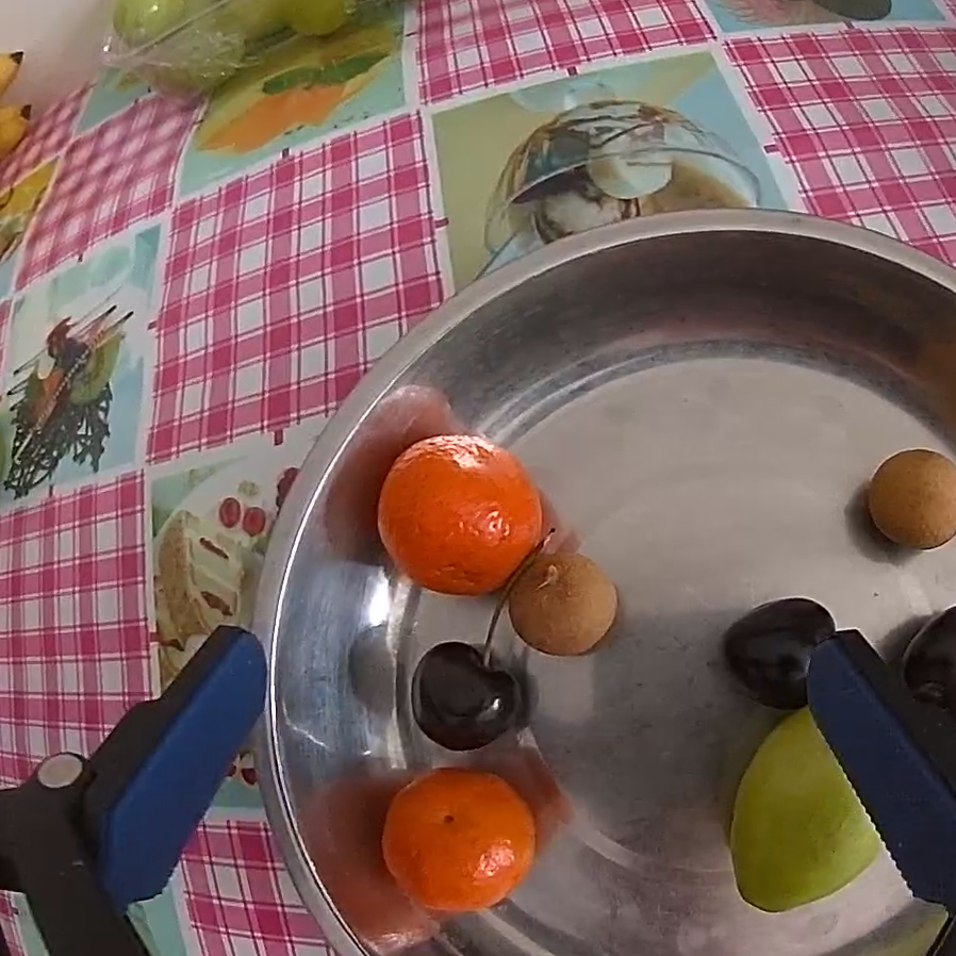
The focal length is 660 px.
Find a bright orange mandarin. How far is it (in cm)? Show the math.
Pixel: (457, 504)
Opposite edges: (396, 462), (518, 565)
Size in pixels = √((518 - 396)² + (565 - 462)²) = 160 px
Physical size ≈ 3.9 cm
Distance = focal length × physical size / size in pixels = 660 × 3.9 / 160 = 16.1 cm
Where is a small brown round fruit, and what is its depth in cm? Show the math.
Pixel: (563, 604)
Opposite edges: (525, 567), (599, 641)
Size in pixels = √((599 - 525)² + (641 - 567)²) = 105 px
Physical size ≈ 2.5 cm
Distance = focal length × physical size / size in pixels = 660 × 2.5 / 105 = 15.7 cm
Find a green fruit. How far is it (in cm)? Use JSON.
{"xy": [806, 835], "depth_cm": 11.0}
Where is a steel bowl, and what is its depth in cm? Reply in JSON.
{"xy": [699, 383], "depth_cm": 18.0}
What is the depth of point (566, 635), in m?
0.150
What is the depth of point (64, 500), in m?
0.219
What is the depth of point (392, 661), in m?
0.171
